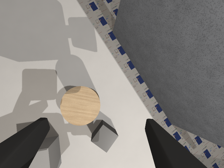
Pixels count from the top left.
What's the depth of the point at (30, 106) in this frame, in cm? Approx. 18 cm
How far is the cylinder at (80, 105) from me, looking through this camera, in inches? Approx. 5 in
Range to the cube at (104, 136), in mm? Approx. 162 mm
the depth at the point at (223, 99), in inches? Approx. 18 in
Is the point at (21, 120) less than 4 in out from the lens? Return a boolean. False
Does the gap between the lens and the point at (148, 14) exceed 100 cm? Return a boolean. False
